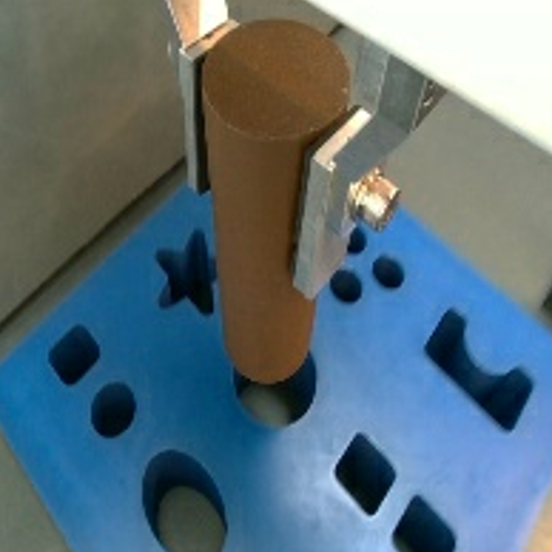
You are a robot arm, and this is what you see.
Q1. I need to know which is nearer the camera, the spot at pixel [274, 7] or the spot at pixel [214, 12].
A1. The spot at pixel [214, 12] is closest.

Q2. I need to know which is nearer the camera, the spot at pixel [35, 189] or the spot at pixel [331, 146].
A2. The spot at pixel [331, 146] is closest.

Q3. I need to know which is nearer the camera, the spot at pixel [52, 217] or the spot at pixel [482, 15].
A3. The spot at pixel [482, 15] is closest.

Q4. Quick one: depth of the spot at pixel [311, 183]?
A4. Around 4.6 inches.

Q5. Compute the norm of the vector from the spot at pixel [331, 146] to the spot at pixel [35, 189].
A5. It's about 9.3 inches.

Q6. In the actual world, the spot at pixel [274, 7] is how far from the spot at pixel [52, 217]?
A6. Looks like 9.1 inches.

